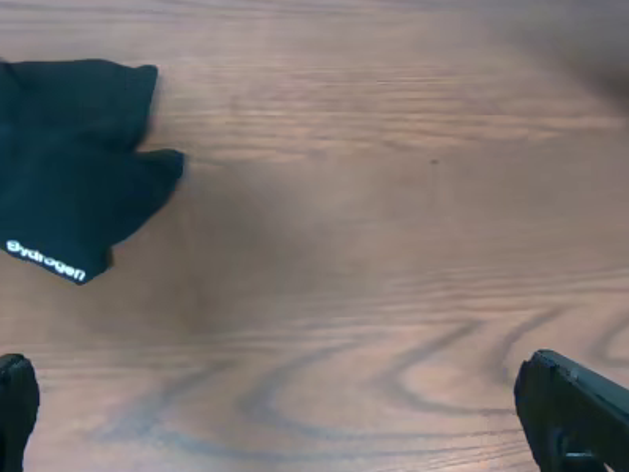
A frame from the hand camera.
Q1. Compute the distance along the gripper's forward axis from the finger tips to the cloth located at (18, 174).
(A) 59cm
(B) 30cm
A1. B

Q2. Is it a move to the right to line the TCP up with the cloth located at (18, 174)?
(A) Yes
(B) No
A2. B

